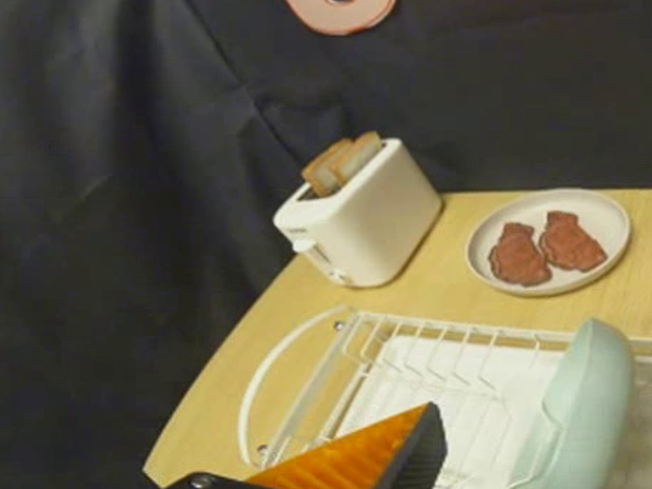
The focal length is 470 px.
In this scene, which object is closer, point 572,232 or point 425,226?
point 572,232

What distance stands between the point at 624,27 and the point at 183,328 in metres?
1.114

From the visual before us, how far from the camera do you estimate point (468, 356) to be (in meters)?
0.444

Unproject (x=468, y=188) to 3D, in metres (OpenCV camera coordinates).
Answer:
(0.227, -0.106, 0.730)

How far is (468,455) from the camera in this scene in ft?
1.185

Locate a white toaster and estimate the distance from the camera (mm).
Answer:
(361, 216), 582 mm

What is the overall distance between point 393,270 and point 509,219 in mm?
173

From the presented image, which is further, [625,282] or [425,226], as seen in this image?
[425,226]

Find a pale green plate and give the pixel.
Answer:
[571,441]

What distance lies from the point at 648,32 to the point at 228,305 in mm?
1083

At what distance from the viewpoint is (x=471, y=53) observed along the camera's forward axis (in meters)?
0.545

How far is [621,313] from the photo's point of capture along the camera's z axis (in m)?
0.380

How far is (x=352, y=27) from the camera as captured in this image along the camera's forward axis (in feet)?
2.096

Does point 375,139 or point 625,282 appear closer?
point 625,282

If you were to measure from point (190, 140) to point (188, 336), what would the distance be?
51.6 cm

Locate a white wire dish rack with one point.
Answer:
[411, 362]

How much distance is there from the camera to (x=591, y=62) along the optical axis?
439 millimetres

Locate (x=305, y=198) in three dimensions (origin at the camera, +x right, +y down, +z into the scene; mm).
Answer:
(-30, -70, 635)

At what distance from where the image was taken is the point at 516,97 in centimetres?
54.6

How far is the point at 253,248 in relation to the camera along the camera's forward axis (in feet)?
3.703
